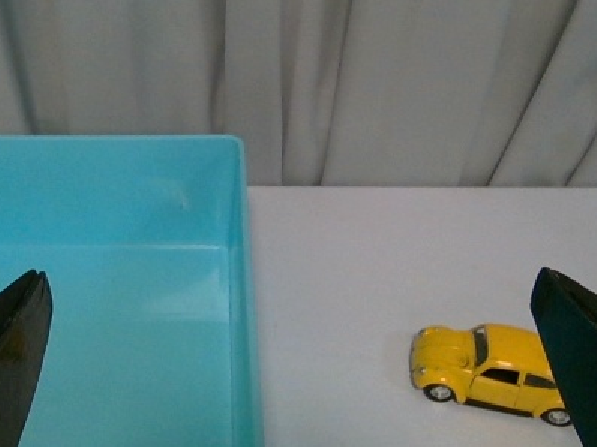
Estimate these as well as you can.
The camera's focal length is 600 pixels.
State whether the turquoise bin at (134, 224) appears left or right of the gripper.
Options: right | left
left
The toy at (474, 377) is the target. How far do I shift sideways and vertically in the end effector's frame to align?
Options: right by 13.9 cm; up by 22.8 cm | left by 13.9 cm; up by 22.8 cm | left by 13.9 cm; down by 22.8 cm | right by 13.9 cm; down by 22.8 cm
right by 13.9 cm; down by 22.8 cm
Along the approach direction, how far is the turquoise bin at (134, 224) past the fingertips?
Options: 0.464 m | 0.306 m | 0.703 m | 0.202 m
0.306 m
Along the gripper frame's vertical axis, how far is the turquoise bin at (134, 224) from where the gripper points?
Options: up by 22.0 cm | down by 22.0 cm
down by 22.0 cm
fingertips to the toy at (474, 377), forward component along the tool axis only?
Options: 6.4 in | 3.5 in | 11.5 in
6.4 in
